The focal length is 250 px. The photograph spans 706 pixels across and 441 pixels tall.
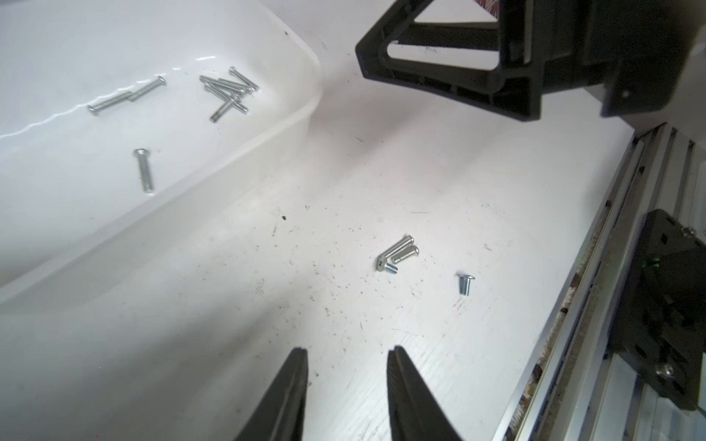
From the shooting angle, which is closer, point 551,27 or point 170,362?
point 551,27

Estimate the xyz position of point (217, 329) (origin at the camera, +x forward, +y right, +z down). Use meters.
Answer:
(0.163, -0.086, 0.070)

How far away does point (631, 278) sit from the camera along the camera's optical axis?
257 mm

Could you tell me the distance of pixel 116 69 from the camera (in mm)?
199

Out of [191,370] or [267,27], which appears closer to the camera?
[191,370]

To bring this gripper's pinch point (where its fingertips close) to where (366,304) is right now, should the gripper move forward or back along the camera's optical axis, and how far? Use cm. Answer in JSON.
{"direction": "forward", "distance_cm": 9.5}

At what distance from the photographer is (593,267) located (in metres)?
0.277

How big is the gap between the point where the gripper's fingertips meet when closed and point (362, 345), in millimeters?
91

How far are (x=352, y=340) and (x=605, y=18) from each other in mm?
185

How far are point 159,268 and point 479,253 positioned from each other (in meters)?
0.259

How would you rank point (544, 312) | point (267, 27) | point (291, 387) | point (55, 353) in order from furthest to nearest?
1. point (544, 312)
2. point (267, 27)
3. point (55, 353)
4. point (291, 387)

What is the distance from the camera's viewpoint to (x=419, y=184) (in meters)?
0.248

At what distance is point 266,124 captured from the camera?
0.233 m

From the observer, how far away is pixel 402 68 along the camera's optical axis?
12.1 centimetres

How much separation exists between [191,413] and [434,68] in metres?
0.216

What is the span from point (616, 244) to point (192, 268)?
435mm

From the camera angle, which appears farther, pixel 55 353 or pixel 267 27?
pixel 267 27

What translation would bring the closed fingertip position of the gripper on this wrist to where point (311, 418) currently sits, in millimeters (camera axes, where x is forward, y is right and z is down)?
(59, -23, 68)

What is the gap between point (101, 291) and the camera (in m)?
0.157

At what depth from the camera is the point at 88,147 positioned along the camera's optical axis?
7.43 inches

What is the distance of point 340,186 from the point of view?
227 mm

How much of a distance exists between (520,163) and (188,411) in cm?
37.3

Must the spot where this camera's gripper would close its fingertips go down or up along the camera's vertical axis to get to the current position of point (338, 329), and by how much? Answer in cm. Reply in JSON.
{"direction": "down", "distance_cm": 2.6}

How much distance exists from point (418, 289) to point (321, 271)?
0.081 m

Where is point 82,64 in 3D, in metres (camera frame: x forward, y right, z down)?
(0.184, -0.198, -0.105)

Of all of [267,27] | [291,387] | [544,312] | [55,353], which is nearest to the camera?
[291,387]

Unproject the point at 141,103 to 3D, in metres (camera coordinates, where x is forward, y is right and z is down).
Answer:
(0.212, -0.178, -0.090)
